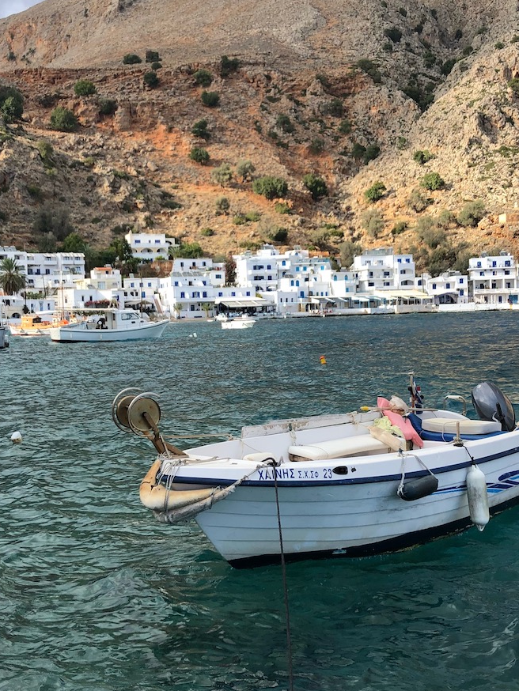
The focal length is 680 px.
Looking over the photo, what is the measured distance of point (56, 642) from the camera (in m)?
7.56

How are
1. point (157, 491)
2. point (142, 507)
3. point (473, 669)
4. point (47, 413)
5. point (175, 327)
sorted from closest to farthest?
1. point (473, 669)
2. point (157, 491)
3. point (142, 507)
4. point (47, 413)
5. point (175, 327)

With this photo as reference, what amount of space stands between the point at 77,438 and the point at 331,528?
11.3m

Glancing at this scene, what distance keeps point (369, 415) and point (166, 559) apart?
4.75 meters

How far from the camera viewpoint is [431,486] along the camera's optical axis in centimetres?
950

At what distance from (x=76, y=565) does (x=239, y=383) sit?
19261mm

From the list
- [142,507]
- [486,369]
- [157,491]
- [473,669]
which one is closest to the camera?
[473,669]

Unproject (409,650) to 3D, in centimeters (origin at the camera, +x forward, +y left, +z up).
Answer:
(740, -164, -335)

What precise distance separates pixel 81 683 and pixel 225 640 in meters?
1.65

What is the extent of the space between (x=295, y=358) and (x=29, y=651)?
1291 inches

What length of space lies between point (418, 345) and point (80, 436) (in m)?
29.7

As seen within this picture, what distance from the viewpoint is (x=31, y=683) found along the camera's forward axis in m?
6.74

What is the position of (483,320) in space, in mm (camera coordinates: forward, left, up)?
(70905, -23083, 2480)

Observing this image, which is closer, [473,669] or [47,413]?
[473,669]

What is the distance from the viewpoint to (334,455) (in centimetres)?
1045

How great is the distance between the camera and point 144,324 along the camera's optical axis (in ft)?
213

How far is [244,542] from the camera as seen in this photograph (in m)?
9.01

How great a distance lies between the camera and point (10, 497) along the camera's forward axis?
13.2 metres

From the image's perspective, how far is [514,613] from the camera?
27.1 ft

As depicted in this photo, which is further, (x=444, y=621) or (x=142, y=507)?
(x=142, y=507)

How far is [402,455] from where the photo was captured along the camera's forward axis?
9541 mm

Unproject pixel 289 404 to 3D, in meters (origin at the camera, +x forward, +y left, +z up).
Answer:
(22.74, -0.99, -2.00)

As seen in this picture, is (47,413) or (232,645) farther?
(47,413)
